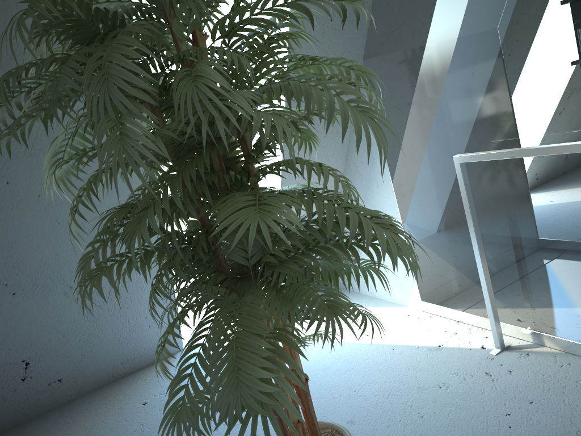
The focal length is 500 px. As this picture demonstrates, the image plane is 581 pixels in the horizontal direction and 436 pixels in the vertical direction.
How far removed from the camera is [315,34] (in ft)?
7.40

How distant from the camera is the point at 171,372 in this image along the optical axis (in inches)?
114

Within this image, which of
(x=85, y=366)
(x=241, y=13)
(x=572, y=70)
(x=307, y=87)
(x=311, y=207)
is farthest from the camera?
(x=85, y=366)

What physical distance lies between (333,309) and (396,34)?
162cm

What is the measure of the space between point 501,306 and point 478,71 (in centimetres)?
102

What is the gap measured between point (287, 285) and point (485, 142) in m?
1.25

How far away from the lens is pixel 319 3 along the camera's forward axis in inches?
47.0

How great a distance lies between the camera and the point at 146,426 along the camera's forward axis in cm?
237

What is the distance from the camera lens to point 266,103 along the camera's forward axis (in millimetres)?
1020

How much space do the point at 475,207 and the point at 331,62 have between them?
3.73 feet

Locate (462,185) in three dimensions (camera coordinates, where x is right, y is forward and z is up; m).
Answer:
(0.69, 2.03, 0.13)

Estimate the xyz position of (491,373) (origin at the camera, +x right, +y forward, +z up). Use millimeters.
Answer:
(802, 2013, -621)

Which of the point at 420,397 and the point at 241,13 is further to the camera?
the point at 420,397

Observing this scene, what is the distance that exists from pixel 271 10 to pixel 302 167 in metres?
0.39

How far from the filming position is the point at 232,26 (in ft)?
3.93

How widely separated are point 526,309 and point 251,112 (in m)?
1.72

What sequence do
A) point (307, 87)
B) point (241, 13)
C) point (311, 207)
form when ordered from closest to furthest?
1. point (307, 87)
2. point (311, 207)
3. point (241, 13)

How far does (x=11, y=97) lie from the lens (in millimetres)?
1244

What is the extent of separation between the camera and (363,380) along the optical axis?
2.23 metres

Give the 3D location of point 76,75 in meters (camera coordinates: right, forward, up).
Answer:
(-0.44, 1.03, 0.29)

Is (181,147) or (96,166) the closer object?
(181,147)

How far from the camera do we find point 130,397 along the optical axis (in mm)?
2715
